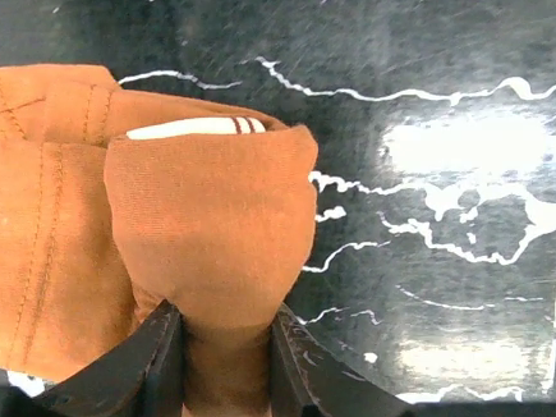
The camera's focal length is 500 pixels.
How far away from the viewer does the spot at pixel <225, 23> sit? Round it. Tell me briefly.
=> 15 cm from the camera.
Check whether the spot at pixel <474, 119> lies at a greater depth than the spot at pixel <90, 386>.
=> yep
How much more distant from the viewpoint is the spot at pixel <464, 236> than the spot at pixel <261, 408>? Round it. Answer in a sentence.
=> The spot at pixel <464, 236> is farther by 2 cm.
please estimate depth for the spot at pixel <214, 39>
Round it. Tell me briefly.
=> 15 cm from the camera.
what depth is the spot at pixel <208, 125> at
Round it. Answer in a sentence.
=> That's 12 cm.
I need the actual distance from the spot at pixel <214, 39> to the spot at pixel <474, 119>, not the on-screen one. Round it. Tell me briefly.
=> Close to 8 cm.
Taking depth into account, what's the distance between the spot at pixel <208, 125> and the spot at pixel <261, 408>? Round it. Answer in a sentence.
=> I'd say 7 cm.
